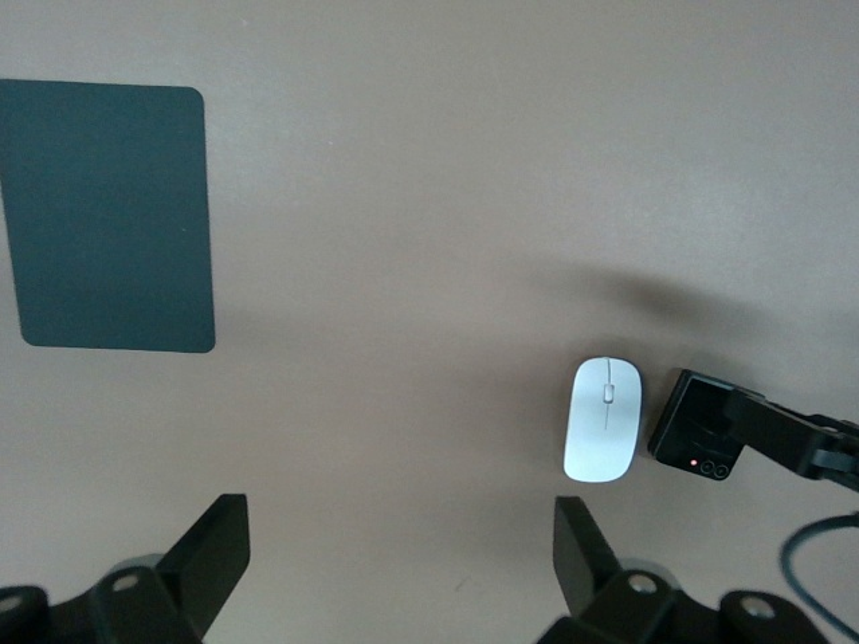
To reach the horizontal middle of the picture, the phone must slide left.
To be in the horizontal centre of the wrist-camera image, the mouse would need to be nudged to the left.
